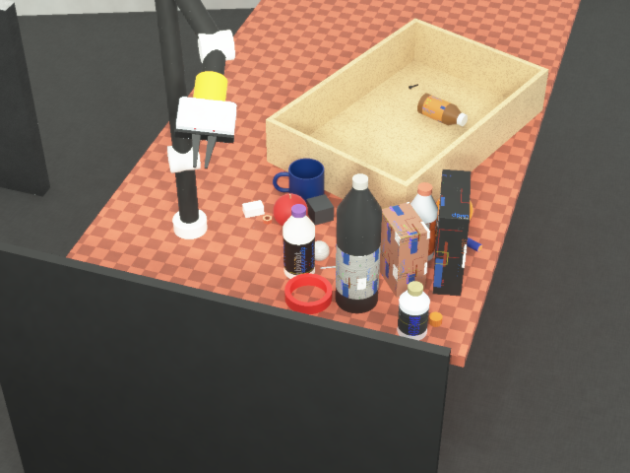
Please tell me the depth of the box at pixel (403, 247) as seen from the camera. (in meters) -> 2.24 m
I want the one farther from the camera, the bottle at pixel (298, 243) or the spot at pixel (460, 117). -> The spot at pixel (460, 117)
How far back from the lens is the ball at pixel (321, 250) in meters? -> 2.38 m
